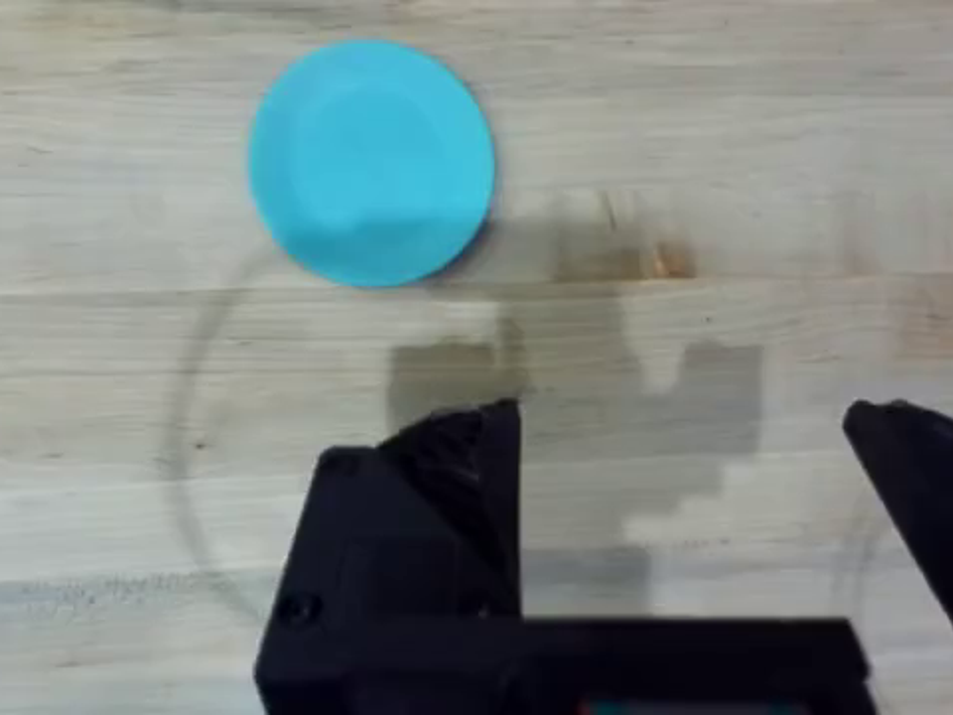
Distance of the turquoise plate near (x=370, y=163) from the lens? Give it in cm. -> Approx. 34.7 centimeters.
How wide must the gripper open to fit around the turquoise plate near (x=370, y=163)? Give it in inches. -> Approx. 4.6 inches.
